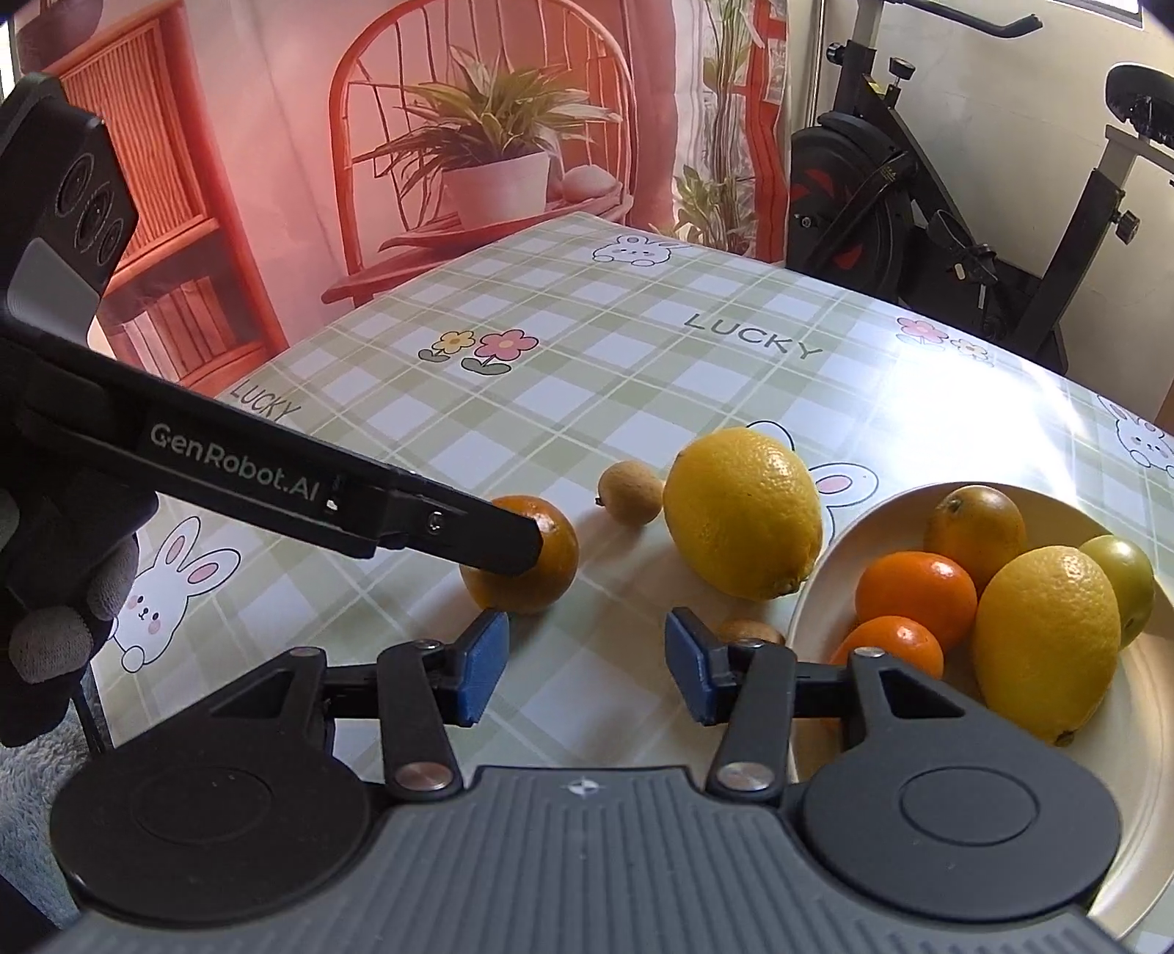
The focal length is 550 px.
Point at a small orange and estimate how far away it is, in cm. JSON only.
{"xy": [927, 588], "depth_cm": 14.5}
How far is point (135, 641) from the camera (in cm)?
19.7
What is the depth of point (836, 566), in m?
0.174
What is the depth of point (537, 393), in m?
0.302
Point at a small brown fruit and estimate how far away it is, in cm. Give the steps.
Pixel: (629, 485)
Endpoints: (611, 515), (652, 469)
Span in pixels = √((652 − 611)² + (515 − 469)²) = 62 px
Actual span ≈ 2.4 cm
Depth = focal length × actual span ÷ span in pixels = 550 × 2.4 ÷ 62 = 21.3 cm
